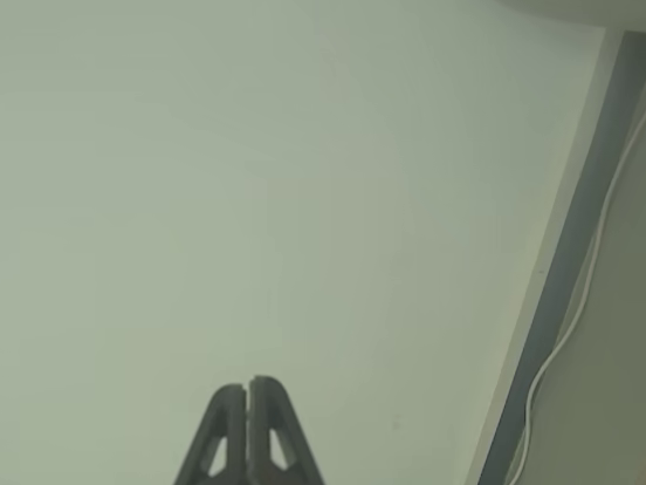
Work out how far pixel (614, 306) is from the camera's viewpoint.
Answer: 0.763 m
what depth is pixel (516, 397) at
Answer: 0.883 m
What's the spatial distance between pixel (194, 148) and pixel (39, 38)?
Answer: 0.192 m
How far away from the viewer does pixel (39, 38) sit?
Answer: 0.603 m
What's the range from the camera to pixel (194, 148)?
Answer: 0.675 m
